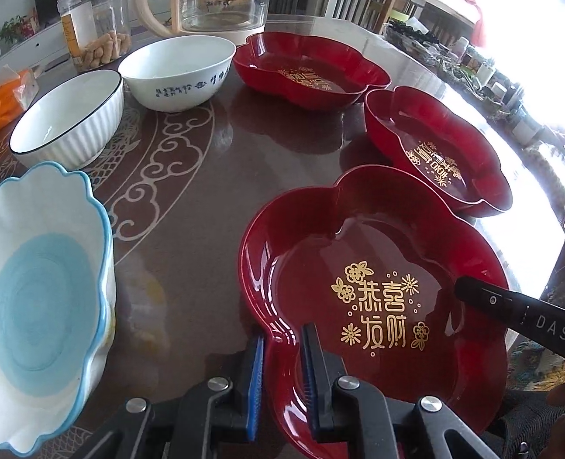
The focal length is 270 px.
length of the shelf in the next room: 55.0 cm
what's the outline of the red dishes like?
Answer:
they have a wavy, flower-like outline with rounded lobes.
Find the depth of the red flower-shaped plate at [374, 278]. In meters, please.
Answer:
0.161 m.
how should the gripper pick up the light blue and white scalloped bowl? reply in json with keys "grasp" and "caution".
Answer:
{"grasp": "pinch the rim with one finger inside and one outside", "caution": "close gently and keep it level, since it may chip or slip"}
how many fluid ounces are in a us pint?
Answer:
there are 16 us fluid ounces in a us pint.
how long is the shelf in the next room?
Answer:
55.0 cm
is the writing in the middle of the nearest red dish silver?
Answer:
no, the writing on it is gold.
